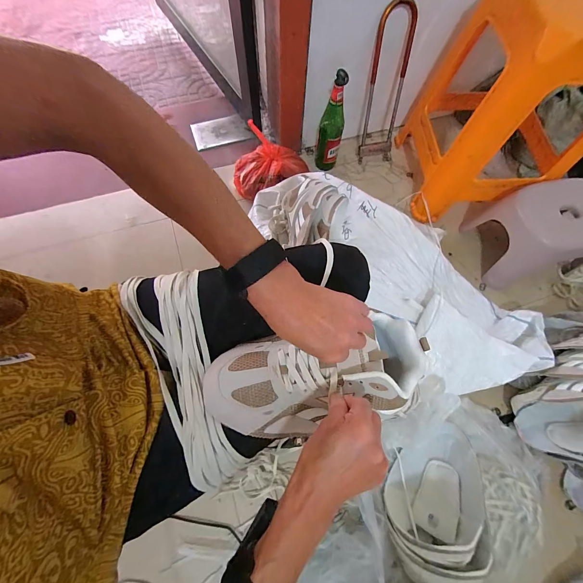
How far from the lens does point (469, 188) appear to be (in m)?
0.758

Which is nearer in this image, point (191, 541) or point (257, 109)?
point (191, 541)

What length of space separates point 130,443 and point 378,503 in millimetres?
539

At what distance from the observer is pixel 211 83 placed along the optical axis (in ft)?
3.340

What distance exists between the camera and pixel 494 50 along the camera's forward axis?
0.747 metres

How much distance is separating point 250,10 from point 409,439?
1.154 m

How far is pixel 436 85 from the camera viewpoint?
0.822 metres

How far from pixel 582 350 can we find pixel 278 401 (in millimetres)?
750

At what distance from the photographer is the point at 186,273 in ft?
1.280

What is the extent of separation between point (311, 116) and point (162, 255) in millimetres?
610

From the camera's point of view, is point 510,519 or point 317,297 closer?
point 317,297

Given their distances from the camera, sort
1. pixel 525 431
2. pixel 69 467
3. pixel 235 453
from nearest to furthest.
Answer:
pixel 69 467 → pixel 235 453 → pixel 525 431

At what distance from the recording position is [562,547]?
1.997ft

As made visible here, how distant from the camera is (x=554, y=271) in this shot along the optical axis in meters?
0.829

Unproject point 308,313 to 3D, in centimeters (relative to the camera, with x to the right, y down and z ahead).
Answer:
(1.5, 2.0, 24.9)

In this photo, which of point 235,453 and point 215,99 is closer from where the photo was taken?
point 235,453

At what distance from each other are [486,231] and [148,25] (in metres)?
1.444

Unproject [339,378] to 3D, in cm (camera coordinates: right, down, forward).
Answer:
(5.4, 9.8, 31.4)

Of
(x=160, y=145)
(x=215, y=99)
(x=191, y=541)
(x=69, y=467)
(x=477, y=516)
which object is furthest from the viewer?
(x=215, y=99)

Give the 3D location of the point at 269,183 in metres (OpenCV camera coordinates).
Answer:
(-0.064, -0.309, 0.797)

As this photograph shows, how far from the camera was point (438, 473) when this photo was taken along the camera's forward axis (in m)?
0.602

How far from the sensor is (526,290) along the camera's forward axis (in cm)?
81.3

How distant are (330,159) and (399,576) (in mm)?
1035
